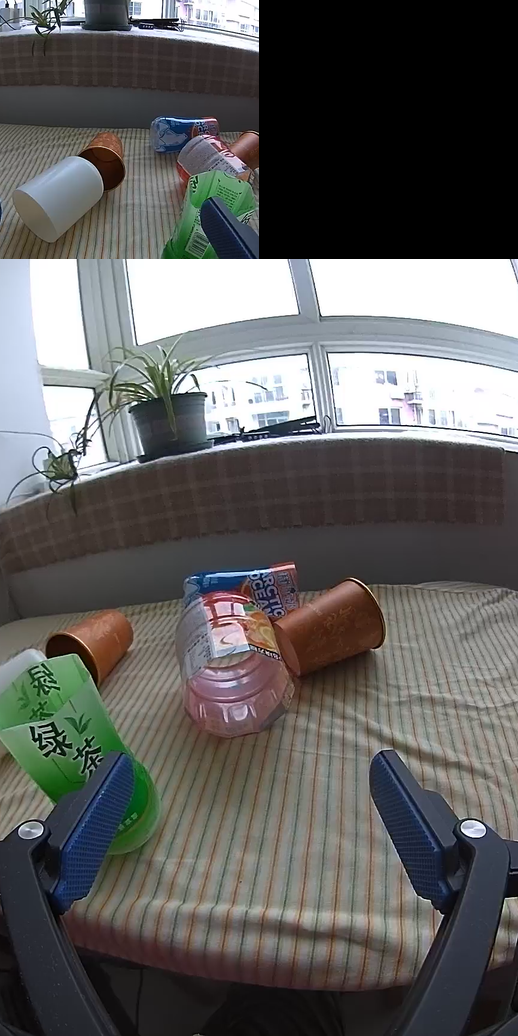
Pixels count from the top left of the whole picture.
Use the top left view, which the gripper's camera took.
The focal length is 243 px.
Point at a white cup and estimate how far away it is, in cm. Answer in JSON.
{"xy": [58, 197], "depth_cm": 24.2}
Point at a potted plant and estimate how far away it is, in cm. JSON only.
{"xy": [107, 6], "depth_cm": 58.0}
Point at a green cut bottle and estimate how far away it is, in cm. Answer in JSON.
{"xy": [188, 253], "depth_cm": 17.4}
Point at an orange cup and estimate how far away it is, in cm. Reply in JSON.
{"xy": [104, 158], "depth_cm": 33.6}
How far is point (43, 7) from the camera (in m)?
1.138
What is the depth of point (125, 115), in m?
0.601
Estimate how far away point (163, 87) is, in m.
0.569
